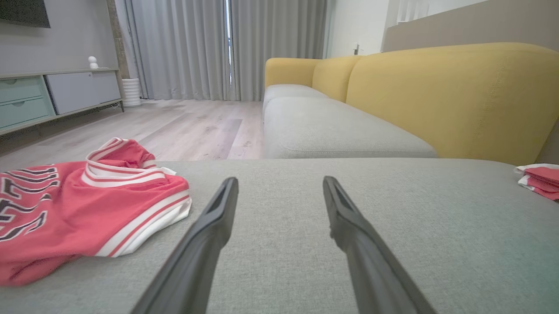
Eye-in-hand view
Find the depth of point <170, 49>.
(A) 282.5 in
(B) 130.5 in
B
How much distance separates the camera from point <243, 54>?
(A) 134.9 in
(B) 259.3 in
A
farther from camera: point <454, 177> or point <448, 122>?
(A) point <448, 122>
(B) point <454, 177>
A
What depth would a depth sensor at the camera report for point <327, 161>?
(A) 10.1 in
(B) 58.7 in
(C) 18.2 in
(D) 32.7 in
C
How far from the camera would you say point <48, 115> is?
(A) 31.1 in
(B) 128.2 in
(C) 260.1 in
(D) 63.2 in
D
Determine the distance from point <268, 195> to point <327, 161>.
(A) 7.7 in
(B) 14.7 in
A
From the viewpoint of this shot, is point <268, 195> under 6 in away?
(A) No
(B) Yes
A
